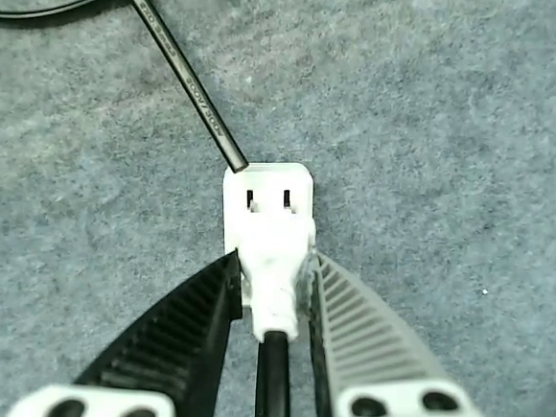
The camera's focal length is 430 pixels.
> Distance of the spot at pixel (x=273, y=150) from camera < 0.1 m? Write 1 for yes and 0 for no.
0
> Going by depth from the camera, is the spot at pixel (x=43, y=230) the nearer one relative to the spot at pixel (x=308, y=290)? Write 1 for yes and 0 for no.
0
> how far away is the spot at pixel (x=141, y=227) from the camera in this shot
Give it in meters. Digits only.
0.162
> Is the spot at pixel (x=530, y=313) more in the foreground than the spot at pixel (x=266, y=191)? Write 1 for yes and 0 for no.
0
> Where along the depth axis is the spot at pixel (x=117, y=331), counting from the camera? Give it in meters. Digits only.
0.174
